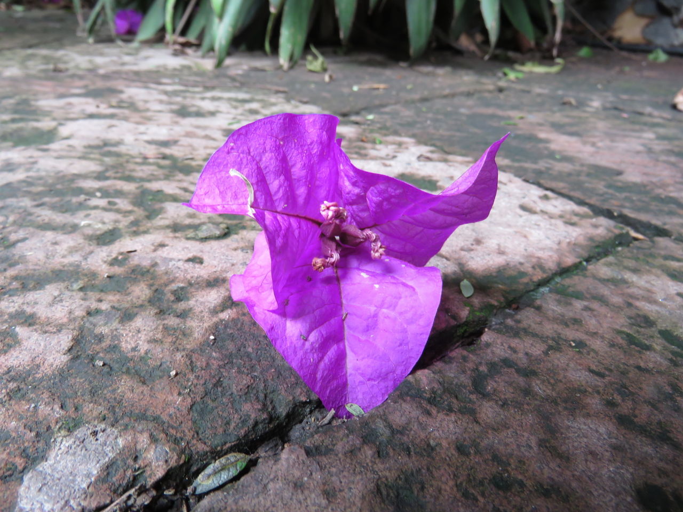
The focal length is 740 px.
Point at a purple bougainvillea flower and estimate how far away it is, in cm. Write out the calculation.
Location: (337, 250)
Endpoints: (261, 119), (405, 373)
Span in pixels = √((405 - 261)² + (373 - 119)²) = 292 px
Real span ≈ 4.1 cm
Depth = focal length × real span / span in pixels = 740 × 4.1 / 292 = 10.4 cm
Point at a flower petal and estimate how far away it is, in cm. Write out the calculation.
Location: (349, 325)
Endpoints: (234, 298), (429, 331)
Span in pixels = √((429 - 234)² + (331 - 298)²) = 198 px
Real span ≈ 2.7 cm
Depth = focal length × real span / span in pixels = 740 × 2.7 / 198 = 10.1 cm
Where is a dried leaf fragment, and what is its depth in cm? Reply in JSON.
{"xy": [220, 472], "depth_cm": 9.1}
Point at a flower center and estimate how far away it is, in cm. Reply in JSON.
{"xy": [341, 237], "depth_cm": 10.8}
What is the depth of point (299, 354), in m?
0.10
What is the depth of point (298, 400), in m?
0.10
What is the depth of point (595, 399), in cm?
10.2
